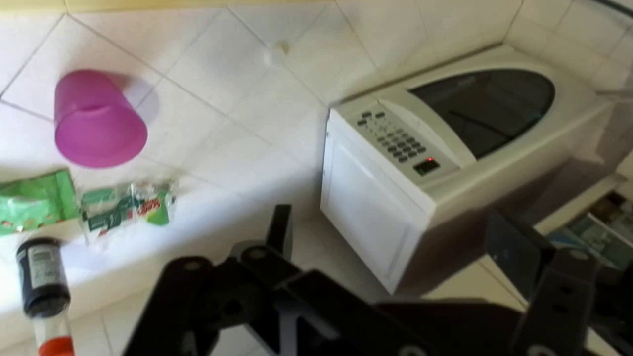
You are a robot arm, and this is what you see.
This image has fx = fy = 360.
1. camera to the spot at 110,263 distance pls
22.8 inches
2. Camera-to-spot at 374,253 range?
26.4 inches
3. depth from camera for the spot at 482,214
24.6 inches
